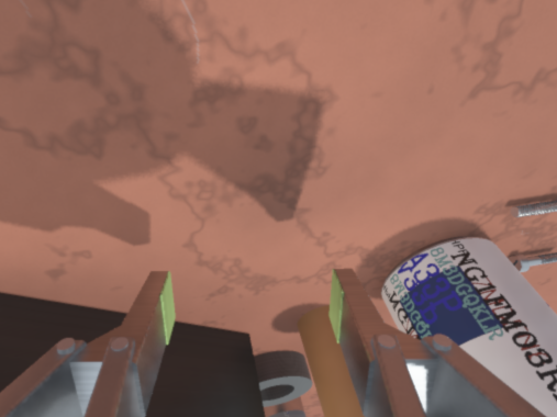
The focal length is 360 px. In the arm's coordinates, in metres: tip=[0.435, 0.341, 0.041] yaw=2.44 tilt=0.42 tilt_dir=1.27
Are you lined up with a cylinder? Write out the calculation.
Cylinder: at (333, 382)
Going straight down, the gripper lands at: (236, 223)
Error right in the image ~ 0.045 m
Error up in the image ~ -0.097 m
Image right, in the arm's axes = (cos(yaw), sin(yaw)) = (cos(2.44), sin(2.44)) = (-0.764, 0.645)
Image up, in the arm's axes = (-sin(yaw), cos(yaw)) = (-0.645, -0.764)
Move = error right * image right + error up * image up = 0.045 * (-0.764, 0.645) + (-0.097) * (-0.645, -0.764) = (0.028, 0.103) m
Goal = tip + move = (0.435, 0.341) + (0.028, 0.103) = (0.463, 0.444) m
Distance to move = sqrt(0.028**2 + 0.103**2) = 0.107 m
Lined up (within 0.02 m)? 0.107 >= 0.02, so no
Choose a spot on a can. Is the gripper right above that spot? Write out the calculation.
Can: at (497, 326)
Going straight down, the gripper lands at: (236, 223)
Error right in the image ~ 0.113 m
Error up in the image ~ -0.038 m
Image right, in the arm's axes = (cos(yaw), sin(yaw)) = (cos(2.44), sin(2.44)) = (-0.764, 0.645)
Image up, in the arm's axes = (-sin(yaw), cos(yaw)) = (-0.645, -0.764)
Move = error right * image right + error up * image up = 0.113 * (-0.764, 0.645) + (-0.038) * (-0.645, -0.764) = (-0.062, 0.102) m
Goal = tip + move = (0.435, 0.341) + (-0.062, 0.102) = (0.373, 0.443) m
Distance to move = sqrt((-0.062)**2 + 0.102**2) = 0.119 m
Lined up (within 0.02 m)? 0.119 >= 0.02, so no
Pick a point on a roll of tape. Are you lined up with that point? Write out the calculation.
Roll of tape: at (280, 373)
Going straight down, the gripper lands at: (236, 223)
Error right in the image ~ 0.024 m
Error up in the image ~ -0.150 m
Image right, in the arm's axes = (cos(yaw), sin(yaw)) = (cos(2.44), sin(2.44)) = (-0.764, 0.645)
Image up, in the arm's axes = (-sin(yaw), cos(yaw)) = (-0.645, -0.764)
Move = error right * image right + error up * image up = 0.024 * (-0.764, 0.645) + (-0.150) * (-0.645, -0.764) = (0.078, 0.130) m
Goal = tip + move = (0.435, 0.341) + (0.078, 0.130) = (0.513, 0.471) m
Distance to move = sqrt(0.078**2 + 0.130**2) = 0.152 m
Lined up (within 0.02 m)? 0.152 >= 0.02, so no
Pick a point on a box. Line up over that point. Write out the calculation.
Box: at (11, 331)
Going straight down, the gripper lands at: (236, 223)
Error right in the image ~ -0.107 m
Error up in the image ~ -0.029 m
Image right, in the arm's axes = (cos(yaw), sin(yaw)) = (cos(2.44), sin(2.44)) = (-0.764, 0.645)
Image up, in the arm's axes = (-sin(yaw), cos(yaw)) = (-0.645, -0.764)
Move = error right * image right + error up * image up = -0.107 * (-0.764, 0.645) + (-0.029) * (-0.645, -0.764) = (0.100, -0.047) m
Goal = tip + move = (0.435, 0.341) + (0.100, -0.047) = (0.535, 0.294) m
Distance to move = sqrt(0.100**2 + (-0.047)**2) = 0.110 m
Lined up before the move (within 0.02 m)? 0.110 >= 0.02, so no
